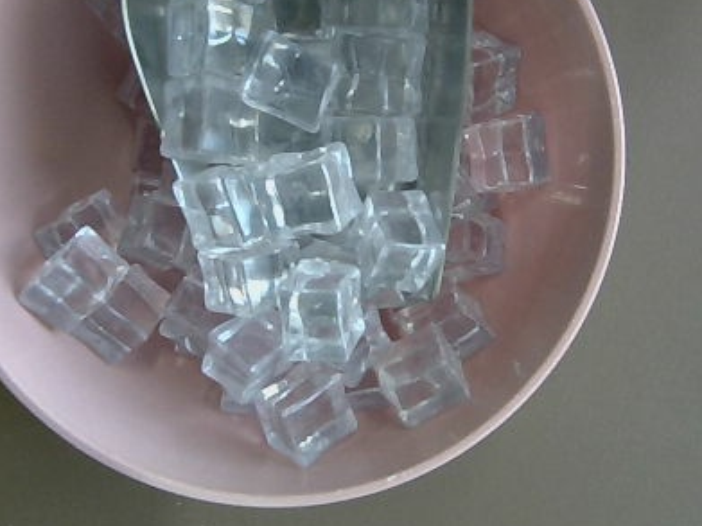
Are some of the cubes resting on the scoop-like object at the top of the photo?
Yes, several cubes are resting on it.
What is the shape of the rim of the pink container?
Curved and rounded
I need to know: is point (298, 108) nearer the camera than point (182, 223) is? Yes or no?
yes
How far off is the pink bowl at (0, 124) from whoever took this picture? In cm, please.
26.0
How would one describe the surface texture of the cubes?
Smooth and glossy
